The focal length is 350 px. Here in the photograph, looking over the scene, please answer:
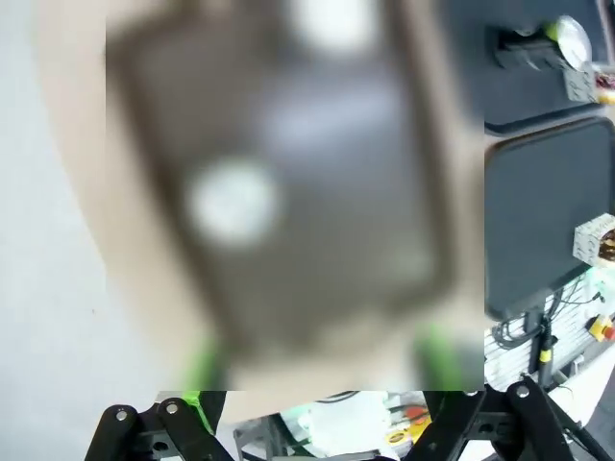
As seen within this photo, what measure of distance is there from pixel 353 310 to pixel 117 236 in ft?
0.909

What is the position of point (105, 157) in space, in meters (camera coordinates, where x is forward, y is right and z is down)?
(0.295, -0.197, -0.075)

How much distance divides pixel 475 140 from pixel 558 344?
2.625ft

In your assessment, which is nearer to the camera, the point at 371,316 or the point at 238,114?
the point at 238,114

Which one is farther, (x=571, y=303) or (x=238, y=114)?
(x=571, y=303)

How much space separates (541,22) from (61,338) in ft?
2.444

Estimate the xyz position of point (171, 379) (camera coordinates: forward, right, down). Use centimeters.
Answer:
(39.7, -17.4, 18.6)

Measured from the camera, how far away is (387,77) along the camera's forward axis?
12.57 inches

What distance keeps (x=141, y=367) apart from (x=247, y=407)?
15.4 centimetres

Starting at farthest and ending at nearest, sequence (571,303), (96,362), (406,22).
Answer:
(571,303)
(96,362)
(406,22)

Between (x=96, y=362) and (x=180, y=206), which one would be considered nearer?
(x=180, y=206)

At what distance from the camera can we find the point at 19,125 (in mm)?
261

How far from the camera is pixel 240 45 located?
28.5cm

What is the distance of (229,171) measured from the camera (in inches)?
12.75

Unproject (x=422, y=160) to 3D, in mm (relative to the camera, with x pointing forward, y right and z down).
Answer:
(357, 124, -80)

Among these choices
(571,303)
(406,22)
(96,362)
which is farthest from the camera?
(571,303)

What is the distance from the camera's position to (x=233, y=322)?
38.1 cm

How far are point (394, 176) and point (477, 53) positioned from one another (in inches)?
7.00

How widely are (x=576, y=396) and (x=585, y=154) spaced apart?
85.9 centimetres

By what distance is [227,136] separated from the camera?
0.312 meters

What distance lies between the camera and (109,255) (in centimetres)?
32.8

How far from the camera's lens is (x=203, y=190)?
325 mm

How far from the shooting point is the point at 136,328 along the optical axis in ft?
1.192
